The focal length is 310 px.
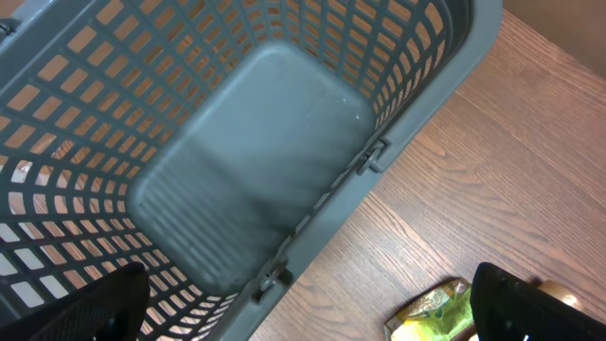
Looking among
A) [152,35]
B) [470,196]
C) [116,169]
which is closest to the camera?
[152,35]

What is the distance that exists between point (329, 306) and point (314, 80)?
1.119ft

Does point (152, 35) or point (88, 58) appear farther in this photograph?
point (152, 35)

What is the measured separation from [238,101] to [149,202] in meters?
0.205

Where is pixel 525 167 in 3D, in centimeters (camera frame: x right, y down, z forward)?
(33.2, -0.7, 45.9)

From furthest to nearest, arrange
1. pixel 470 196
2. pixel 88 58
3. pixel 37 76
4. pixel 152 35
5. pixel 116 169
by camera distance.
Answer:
pixel 470 196 → pixel 116 169 → pixel 152 35 → pixel 88 58 → pixel 37 76

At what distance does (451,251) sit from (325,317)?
0.676ft

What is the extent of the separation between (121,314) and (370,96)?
16.67 inches

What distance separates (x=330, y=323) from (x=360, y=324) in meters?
0.042

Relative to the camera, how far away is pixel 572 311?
6.5 cm

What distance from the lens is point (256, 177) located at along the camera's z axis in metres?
0.464

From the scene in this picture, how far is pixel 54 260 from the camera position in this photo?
307mm

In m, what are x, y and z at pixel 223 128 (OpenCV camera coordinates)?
(-0.125, -0.067, 0.477)

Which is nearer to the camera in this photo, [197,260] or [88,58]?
[88,58]

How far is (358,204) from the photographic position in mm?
196

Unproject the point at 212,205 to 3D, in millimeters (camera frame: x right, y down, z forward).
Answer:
(-138, 50, 460)

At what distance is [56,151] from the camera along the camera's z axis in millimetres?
333

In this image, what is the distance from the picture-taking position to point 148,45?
334 mm

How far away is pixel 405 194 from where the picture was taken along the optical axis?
1.520ft

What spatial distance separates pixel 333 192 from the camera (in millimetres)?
205

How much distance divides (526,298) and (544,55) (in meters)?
0.576

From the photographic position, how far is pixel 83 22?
269 mm

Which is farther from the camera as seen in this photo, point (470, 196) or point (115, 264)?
point (470, 196)
